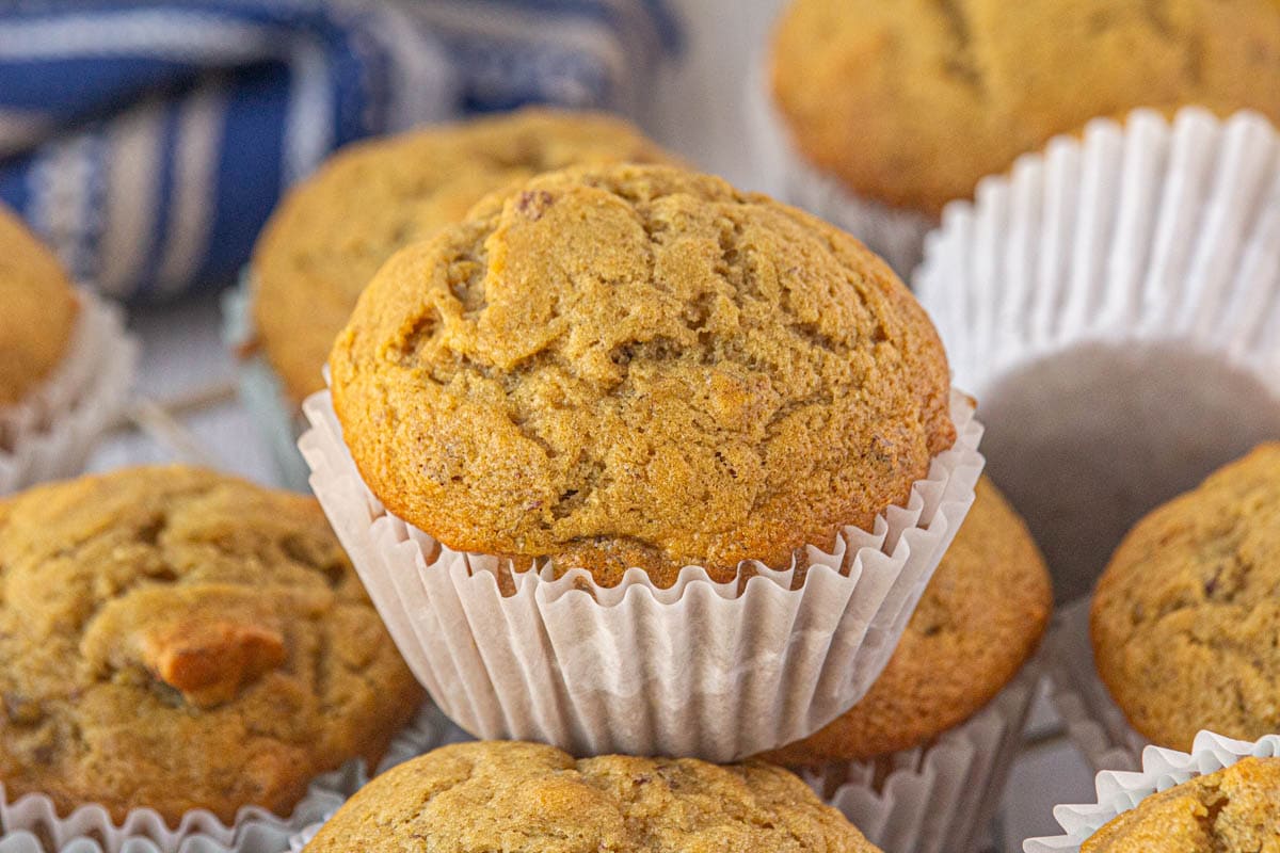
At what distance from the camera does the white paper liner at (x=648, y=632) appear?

22.9cm

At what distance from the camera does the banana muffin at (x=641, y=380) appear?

22.6cm

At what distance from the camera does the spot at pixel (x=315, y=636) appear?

26.4cm

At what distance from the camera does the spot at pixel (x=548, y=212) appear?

23.6cm

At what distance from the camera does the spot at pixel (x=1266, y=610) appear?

24.7cm

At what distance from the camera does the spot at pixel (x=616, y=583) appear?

22.6cm

